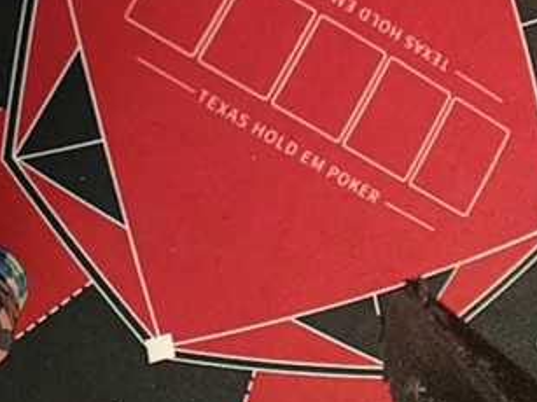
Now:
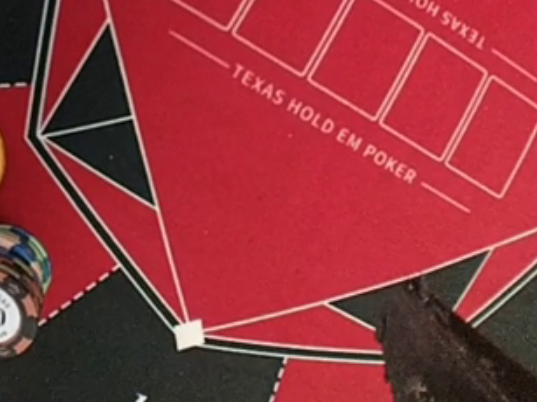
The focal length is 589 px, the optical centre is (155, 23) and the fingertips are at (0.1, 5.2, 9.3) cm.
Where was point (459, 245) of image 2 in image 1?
[424, 263]
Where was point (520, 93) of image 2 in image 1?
[484, 114]
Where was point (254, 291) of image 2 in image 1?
[222, 306]
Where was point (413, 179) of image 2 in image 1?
[377, 199]
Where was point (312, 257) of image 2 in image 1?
[278, 275]
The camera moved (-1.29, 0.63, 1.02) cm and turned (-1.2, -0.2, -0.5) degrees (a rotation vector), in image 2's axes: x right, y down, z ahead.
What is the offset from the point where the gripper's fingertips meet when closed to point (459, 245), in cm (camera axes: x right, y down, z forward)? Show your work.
Same point in image 1: (424, 263)
Lens distortion: too large to triangulate
Estimated depth ≈ 22.8 cm
Right of the camera ≈ 13.7 cm
Down from the camera ≈ 10.0 cm
From the fingertips = (right, down, depth) - fingertips = (13.7, 10.0, 22.8) - (0.1, 5.2, 9.3) = (13.6, 4.8, 13.5) cm
Is that point where the fingertips would close? no
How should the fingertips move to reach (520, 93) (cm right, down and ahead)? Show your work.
Same point in image 1: (484, 114)
Lens distortion: too large to triangulate
Estimated depth ≈ 23.2 cm
Right of the camera ≈ 16.7 cm
Down from the camera ≈ 3.2 cm
From the fingertips = (right, down, depth) - fingertips = (16.7, 3.2, 23.2) - (0.1, 5.2, 9.3) = (16.6, -2.0, 13.9) cm
Is that point where the fingertips would close? no
